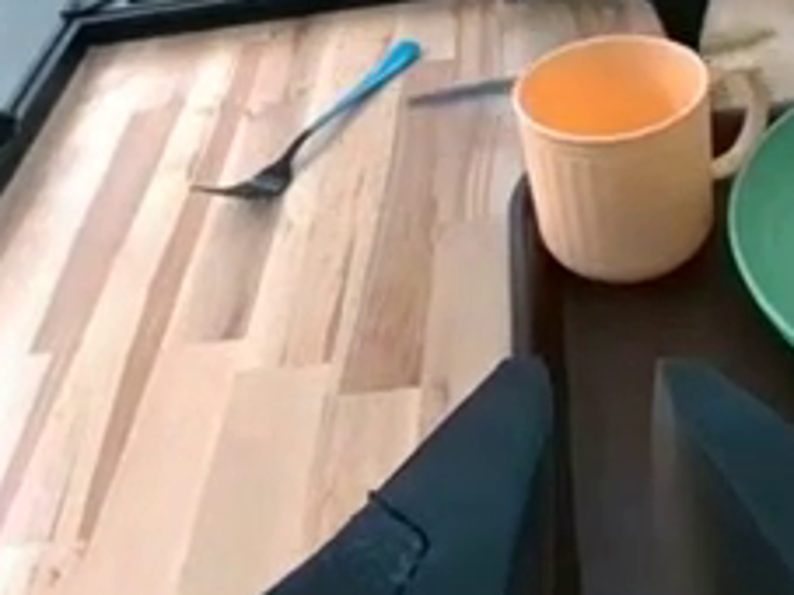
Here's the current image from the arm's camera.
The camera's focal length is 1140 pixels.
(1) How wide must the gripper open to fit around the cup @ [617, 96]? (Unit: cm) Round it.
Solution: 10 centimeters
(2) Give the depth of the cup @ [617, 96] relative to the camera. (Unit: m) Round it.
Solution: The depth is 0.53 meters.
